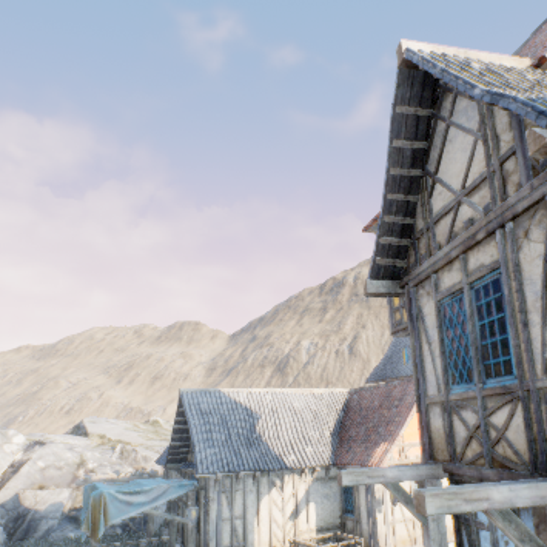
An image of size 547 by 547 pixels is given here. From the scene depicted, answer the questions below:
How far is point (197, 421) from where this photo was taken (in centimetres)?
1842

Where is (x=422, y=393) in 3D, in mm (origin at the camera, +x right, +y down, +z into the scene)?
(2352, 1886, 7398)

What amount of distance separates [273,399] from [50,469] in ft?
53.8

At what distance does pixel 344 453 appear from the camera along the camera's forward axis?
60.1 ft

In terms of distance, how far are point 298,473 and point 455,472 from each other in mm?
12906

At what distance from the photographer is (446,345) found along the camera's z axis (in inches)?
268

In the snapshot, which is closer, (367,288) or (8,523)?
(367,288)

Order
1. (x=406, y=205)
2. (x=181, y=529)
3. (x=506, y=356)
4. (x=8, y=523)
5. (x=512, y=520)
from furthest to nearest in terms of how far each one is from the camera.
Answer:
(x=8, y=523)
(x=181, y=529)
(x=406, y=205)
(x=506, y=356)
(x=512, y=520)

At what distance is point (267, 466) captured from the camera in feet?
57.1

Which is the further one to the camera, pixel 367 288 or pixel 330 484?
pixel 330 484

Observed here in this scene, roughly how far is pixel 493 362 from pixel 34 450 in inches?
1215

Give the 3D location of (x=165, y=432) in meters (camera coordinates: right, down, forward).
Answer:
(-8.98, 13.64, 42.39)

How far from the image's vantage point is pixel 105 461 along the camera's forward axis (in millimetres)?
31371

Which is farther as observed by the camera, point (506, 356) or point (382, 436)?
point (382, 436)

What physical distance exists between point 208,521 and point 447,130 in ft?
49.1

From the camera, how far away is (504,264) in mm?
5451

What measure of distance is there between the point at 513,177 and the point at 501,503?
3.49 metres

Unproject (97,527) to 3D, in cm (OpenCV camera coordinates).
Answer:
(-545, 805, 1572)

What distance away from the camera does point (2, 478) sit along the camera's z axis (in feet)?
91.8

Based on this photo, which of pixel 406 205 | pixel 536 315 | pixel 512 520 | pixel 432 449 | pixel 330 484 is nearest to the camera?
pixel 512 520

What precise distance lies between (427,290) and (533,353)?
8.62 ft

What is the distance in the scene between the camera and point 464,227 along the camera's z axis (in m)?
6.40

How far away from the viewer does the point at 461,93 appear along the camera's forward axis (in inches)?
262
